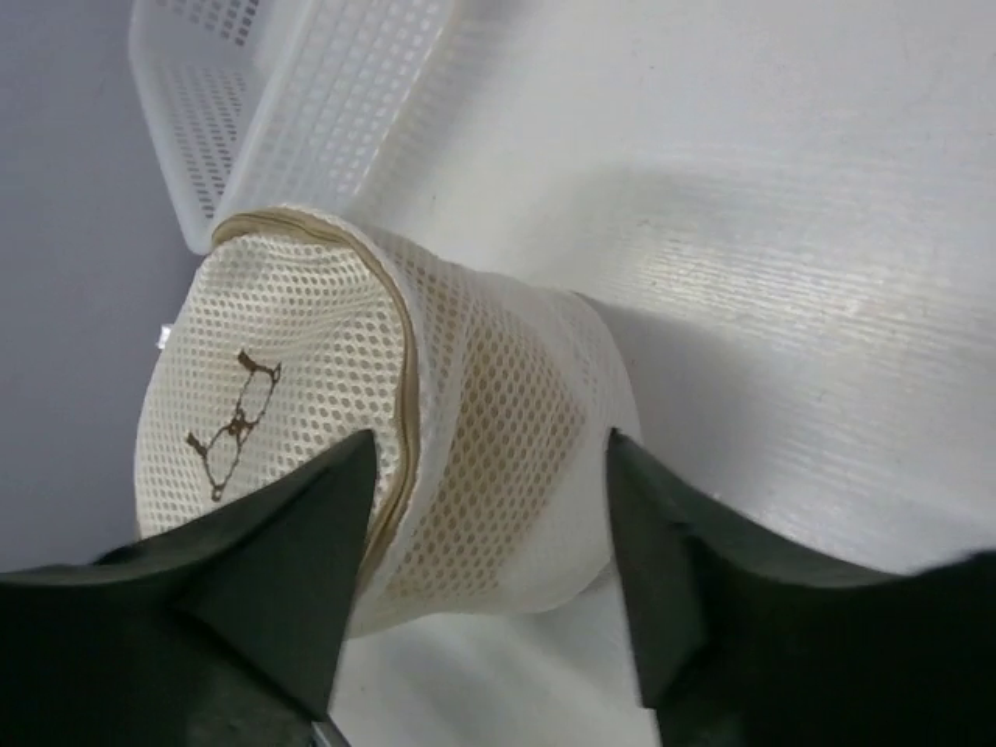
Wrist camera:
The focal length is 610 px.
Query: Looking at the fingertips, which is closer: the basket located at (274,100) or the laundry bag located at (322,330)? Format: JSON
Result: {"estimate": "laundry bag"}
